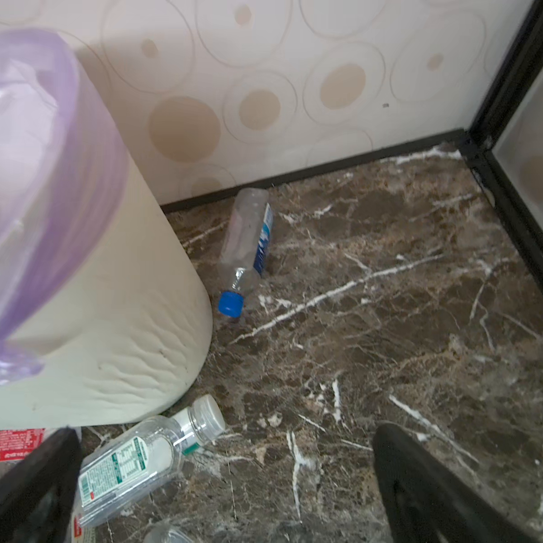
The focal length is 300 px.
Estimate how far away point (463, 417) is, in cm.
29.6
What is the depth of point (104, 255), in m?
0.17
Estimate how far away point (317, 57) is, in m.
0.37
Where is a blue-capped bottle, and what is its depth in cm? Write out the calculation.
Pixel: (246, 242)
Opposite edges: (227, 315), (261, 189)
Apparent span = sqrt((261 - 227)^2 + (315 - 189)^2) = 131 px
True span: about 16.5 cm
Depth = focal length * true span / apparent span = 300 * 16.5 / 131 = 37.8 cm
